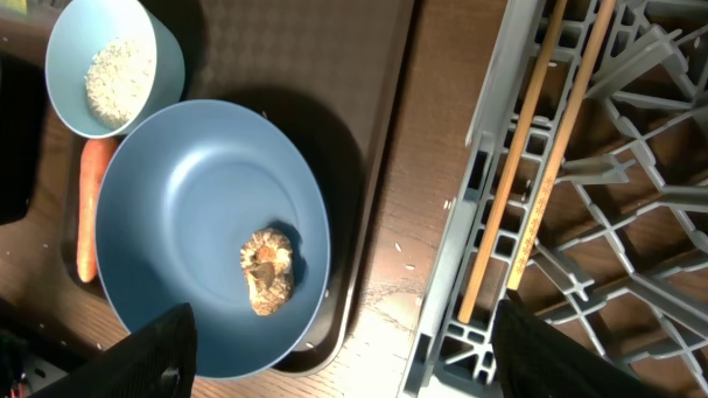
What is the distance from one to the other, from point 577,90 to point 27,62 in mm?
493

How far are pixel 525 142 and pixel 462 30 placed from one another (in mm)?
91

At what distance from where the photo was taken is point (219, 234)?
31.7 centimetres

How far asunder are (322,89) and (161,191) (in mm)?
162

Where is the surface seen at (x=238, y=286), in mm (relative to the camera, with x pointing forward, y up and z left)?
(313, -73, 96)

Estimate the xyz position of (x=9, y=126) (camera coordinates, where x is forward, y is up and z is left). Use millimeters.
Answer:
(355, 70, 332)

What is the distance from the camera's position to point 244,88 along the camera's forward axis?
0.309 metres

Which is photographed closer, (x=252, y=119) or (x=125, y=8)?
(x=252, y=119)

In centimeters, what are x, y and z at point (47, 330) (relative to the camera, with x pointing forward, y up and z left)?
(39.1, -13.9, 32.4)

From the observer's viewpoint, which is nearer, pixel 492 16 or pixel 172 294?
pixel 492 16

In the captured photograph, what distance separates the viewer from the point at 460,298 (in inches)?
9.99

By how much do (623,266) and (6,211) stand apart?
0.536m

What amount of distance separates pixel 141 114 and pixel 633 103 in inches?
13.18

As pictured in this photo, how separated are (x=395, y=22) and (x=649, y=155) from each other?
0.179 metres

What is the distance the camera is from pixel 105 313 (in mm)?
366

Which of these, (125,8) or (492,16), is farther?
(125,8)

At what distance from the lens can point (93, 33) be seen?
321 millimetres

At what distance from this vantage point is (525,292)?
0.254 meters

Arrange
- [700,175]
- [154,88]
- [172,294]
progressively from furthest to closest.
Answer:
1. [172,294]
2. [154,88]
3. [700,175]

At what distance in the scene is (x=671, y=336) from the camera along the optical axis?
0.221 m

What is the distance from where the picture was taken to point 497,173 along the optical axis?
244mm

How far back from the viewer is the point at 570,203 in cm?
24.4

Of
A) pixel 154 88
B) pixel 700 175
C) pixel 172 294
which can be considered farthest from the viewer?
pixel 172 294
